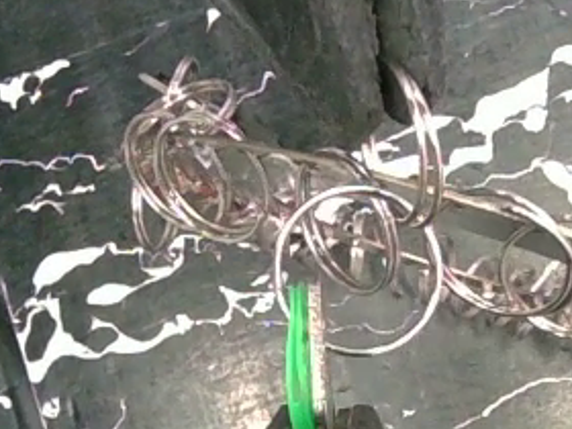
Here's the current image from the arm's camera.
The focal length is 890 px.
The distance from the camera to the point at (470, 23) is twenty-nine centimetres.
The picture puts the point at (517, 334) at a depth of twenty-seven centimetres.
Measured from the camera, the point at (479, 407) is twenty-seven centimetres away.
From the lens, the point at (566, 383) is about twenty-seven centimetres away.
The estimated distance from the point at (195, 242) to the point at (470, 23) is twelve centimetres.
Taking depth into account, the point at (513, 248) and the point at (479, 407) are five centimetres apart.
